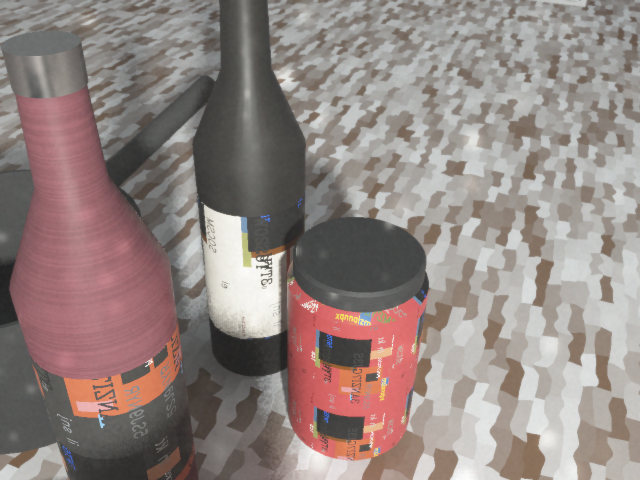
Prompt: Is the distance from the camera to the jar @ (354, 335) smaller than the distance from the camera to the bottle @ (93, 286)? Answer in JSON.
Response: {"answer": false}

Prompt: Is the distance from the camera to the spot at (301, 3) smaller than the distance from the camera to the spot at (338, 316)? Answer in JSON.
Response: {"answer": false}

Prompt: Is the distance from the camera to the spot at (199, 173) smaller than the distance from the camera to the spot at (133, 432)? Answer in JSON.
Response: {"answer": false}

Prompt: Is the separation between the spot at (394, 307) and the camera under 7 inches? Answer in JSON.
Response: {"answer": false}

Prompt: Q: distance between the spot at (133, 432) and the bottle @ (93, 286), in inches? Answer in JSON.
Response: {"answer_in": 3.7}

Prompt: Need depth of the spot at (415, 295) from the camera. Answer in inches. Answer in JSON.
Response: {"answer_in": 15.9}

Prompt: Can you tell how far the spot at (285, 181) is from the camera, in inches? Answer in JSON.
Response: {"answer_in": 17.2}

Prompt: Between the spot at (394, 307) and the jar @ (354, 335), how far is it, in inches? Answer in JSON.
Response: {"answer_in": 1.1}

